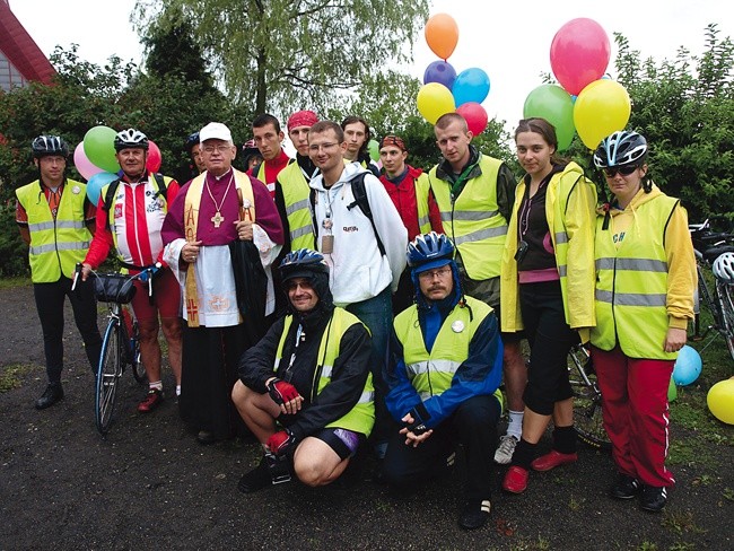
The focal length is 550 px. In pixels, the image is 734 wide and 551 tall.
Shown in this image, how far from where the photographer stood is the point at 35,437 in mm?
4613

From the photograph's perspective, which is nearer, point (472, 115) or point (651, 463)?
point (651, 463)

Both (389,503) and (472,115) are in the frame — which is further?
(472,115)

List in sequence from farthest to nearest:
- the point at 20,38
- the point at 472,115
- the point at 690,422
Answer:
1. the point at 20,38
2. the point at 472,115
3. the point at 690,422

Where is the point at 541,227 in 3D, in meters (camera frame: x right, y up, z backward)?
(1.13, 0.31, -3.56)

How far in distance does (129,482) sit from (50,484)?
1.82 ft

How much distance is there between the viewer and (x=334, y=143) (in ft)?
12.3

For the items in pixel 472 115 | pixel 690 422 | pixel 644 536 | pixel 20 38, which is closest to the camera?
pixel 644 536

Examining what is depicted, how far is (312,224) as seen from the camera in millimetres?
4090

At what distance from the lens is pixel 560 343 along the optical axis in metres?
3.55

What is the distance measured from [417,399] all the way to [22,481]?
2888 mm

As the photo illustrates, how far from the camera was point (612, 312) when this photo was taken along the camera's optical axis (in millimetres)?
3299

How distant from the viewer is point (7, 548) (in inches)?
126

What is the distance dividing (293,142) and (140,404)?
9.00 feet

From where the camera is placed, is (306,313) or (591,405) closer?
(306,313)

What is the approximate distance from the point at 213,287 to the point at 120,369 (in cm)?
160

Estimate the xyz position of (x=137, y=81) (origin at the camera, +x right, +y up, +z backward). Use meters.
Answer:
(-5.73, 4.83, -13.78)

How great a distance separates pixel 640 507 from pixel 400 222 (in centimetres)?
236

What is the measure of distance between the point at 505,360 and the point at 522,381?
0.20 meters

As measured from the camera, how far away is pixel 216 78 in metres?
16.4

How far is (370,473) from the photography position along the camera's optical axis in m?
3.90

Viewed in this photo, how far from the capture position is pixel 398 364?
143 inches

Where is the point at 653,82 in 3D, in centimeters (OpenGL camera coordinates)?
(342, 230, -661)
